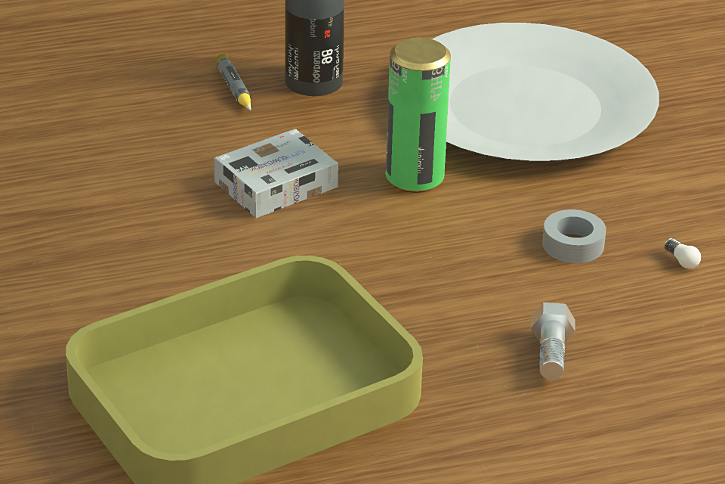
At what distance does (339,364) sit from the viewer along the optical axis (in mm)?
1647

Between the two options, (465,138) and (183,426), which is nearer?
(183,426)

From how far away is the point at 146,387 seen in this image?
161.8cm

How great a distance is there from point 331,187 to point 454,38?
0.882ft

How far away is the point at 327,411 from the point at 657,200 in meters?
0.452

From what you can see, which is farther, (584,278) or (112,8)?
(112,8)

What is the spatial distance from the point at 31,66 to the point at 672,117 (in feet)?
2.044

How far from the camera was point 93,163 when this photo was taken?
1879 mm

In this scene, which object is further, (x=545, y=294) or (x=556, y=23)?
(x=556, y=23)

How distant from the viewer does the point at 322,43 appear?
195.0 centimetres

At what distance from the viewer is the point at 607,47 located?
6.658 feet

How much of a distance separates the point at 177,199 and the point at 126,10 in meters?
0.347

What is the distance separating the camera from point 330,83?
6.496 ft

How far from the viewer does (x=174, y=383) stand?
5.326 feet

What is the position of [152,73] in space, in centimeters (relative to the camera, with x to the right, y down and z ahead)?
(-20.4, -16.4, 200.9)

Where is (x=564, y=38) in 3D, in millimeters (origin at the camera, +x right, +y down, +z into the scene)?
(200, -201, 2046)

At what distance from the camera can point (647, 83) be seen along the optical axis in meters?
1.976

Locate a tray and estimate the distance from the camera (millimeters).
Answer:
[243, 373], 1634 millimeters
